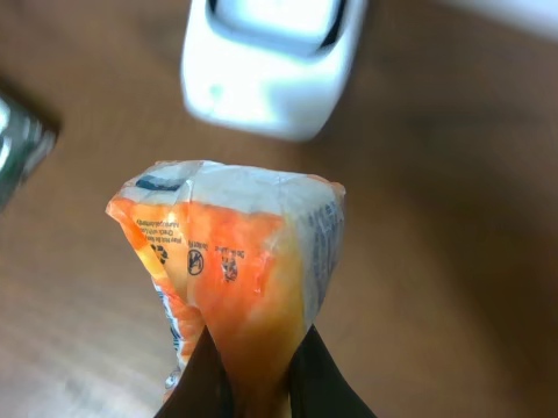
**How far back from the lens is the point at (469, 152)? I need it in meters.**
about 0.274 m

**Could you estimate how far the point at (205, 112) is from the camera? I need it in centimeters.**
about 24.5 cm

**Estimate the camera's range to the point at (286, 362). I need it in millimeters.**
about 74 mm

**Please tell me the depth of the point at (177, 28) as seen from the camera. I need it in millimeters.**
about 262 mm

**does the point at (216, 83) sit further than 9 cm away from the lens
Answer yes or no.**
yes

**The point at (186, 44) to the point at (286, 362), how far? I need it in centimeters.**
about 18.2 cm

